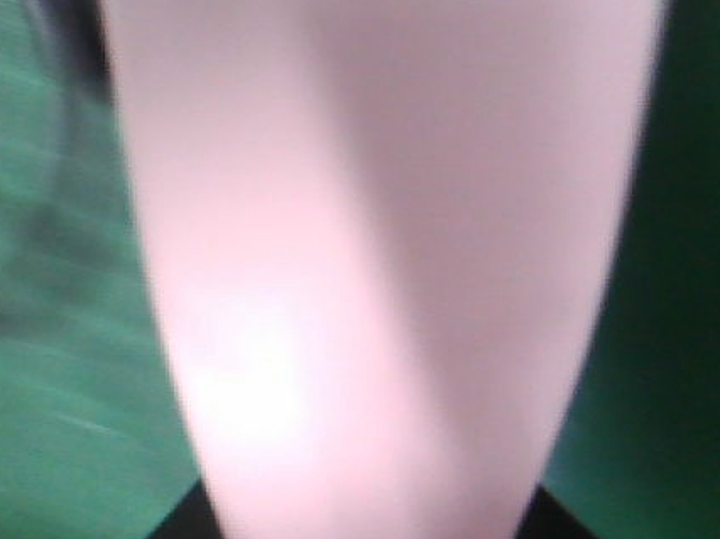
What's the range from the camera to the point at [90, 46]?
I'd say 12.8 cm.
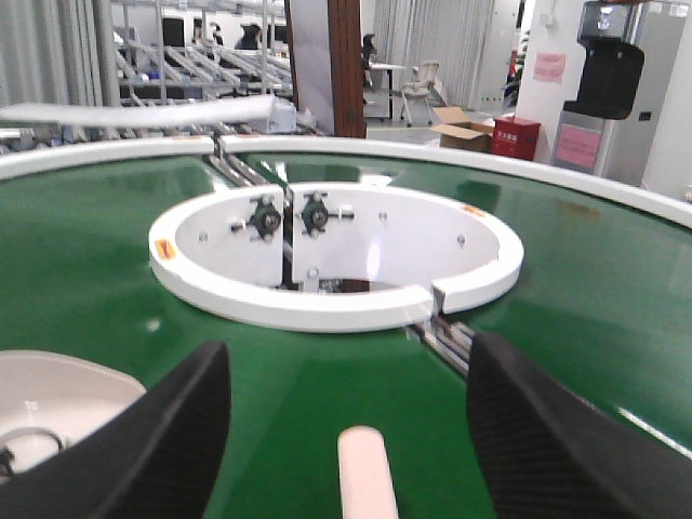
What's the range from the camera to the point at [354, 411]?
I'd say 55.9 cm.
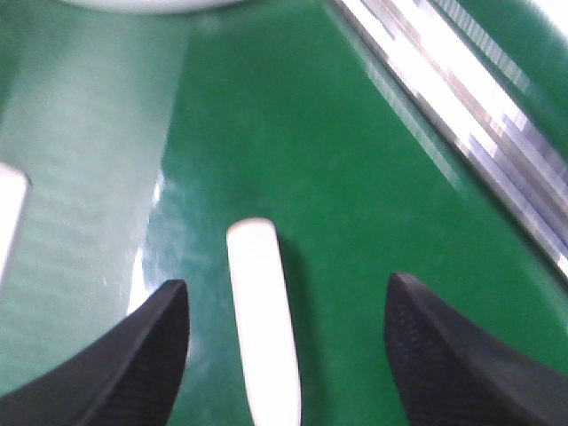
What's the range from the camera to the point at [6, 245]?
I'd say 38.8 cm.
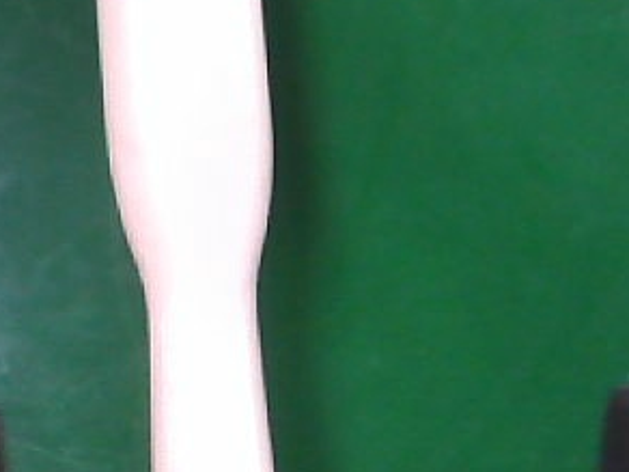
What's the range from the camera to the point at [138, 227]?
I'd say 24.2 cm.
